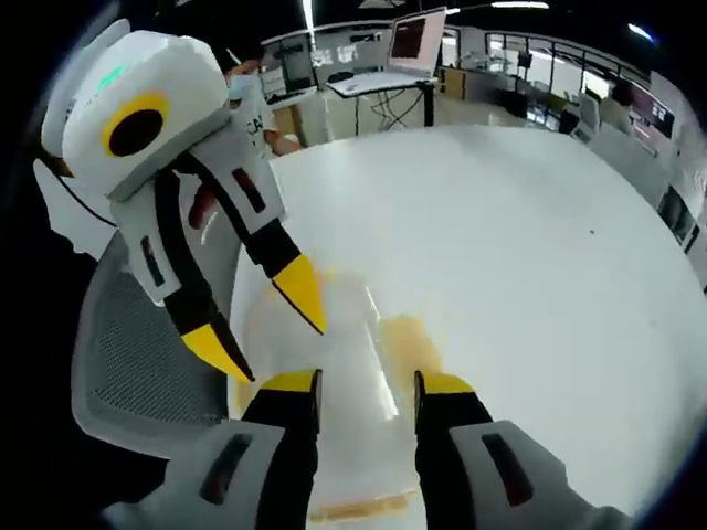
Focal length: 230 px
| closer: the broad white tabletop @ column 519, row 243 or the spot at pixel column 346, row 356 | spot at pixel column 346, row 356 |
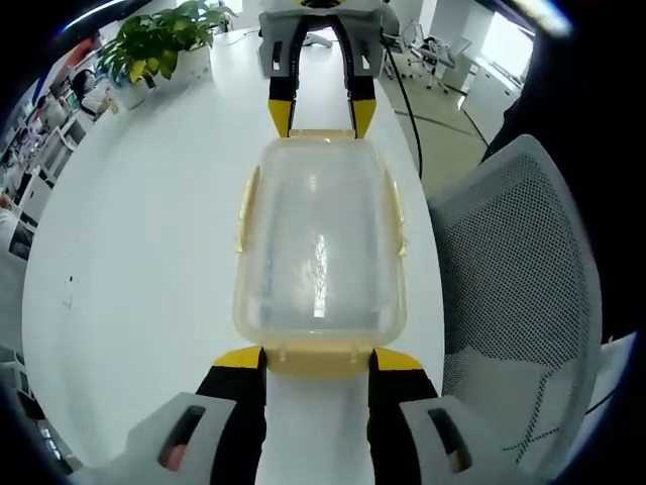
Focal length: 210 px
| closer: the spot at pixel column 426, row 119 or the white table @ column 142, row 232 | white table @ column 142, row 232 |
